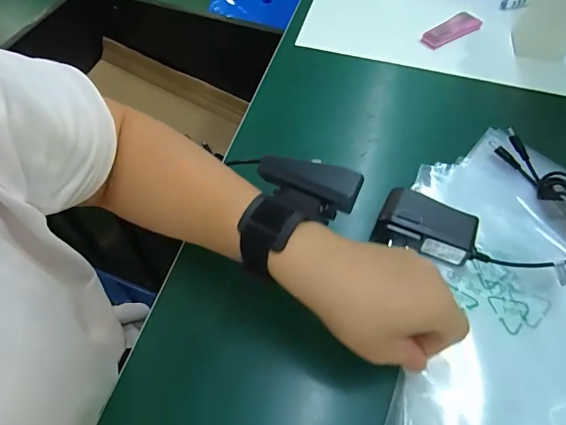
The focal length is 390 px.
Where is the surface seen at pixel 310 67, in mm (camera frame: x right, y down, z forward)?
(34, -183, 484)

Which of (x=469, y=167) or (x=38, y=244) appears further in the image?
(x=469, y=167)

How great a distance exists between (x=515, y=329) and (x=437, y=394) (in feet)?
0.264

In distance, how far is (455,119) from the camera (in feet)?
1.616

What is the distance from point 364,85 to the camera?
0.492 metres

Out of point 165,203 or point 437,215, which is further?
point 437,215

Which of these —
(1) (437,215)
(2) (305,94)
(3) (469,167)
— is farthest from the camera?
(2) (305,94)

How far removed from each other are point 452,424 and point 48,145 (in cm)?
30.3

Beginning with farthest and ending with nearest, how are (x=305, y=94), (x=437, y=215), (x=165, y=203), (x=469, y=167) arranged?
1. (x=305, y=94)
2. (x=469, y=167)
3. (x=437, y=215)
4. (x=165, y=203)

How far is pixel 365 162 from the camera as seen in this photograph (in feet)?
1.752

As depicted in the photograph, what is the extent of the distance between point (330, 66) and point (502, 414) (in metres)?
0.381

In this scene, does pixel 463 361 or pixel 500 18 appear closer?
pixel 463 361

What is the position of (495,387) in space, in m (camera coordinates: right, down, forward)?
(0.144, 0.119, 0.296)

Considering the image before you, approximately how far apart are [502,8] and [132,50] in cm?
65.6

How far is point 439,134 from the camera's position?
50.5cm

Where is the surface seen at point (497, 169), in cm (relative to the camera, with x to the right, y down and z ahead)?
(20.6, -4.4, 39.9)

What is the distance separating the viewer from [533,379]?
298 mm

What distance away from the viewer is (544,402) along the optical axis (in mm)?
291

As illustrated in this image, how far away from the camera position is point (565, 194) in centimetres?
36.1

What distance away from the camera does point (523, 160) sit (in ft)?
1.304

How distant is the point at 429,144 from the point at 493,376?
295 mm

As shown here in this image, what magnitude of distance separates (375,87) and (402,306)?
335 mm

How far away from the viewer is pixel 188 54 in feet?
2.487
